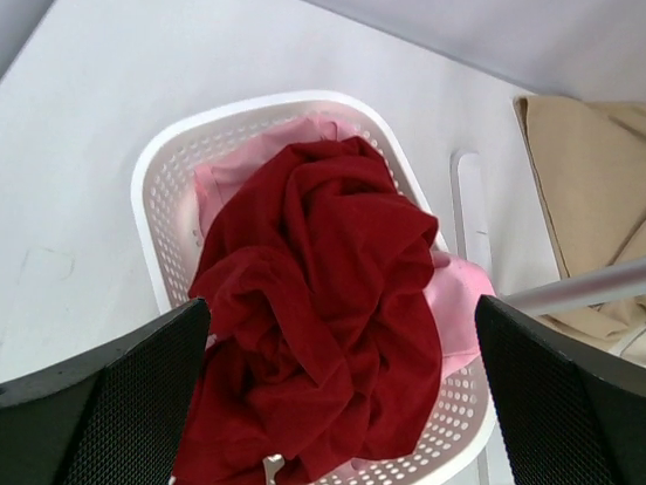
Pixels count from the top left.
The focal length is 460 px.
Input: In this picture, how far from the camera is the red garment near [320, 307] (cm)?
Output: about 34cm
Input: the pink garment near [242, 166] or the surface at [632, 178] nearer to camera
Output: the pink garment near [242, 166]
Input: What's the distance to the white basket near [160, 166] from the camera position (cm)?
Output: about 40cm
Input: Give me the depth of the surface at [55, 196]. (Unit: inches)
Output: about 18in
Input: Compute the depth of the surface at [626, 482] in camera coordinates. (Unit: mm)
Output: about 68mm
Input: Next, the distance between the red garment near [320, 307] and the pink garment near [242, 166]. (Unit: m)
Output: about 0.18m
